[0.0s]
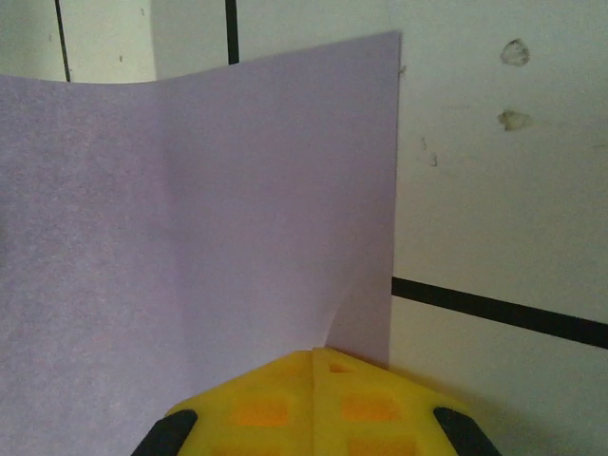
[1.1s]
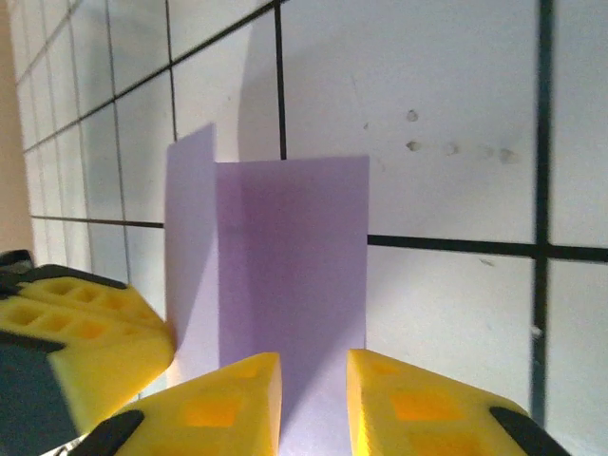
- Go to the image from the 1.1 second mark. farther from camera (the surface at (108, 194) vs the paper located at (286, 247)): the surface at (108, 194)
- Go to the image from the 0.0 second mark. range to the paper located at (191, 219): 0.116 meters
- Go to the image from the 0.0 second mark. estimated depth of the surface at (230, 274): 0.109 meters
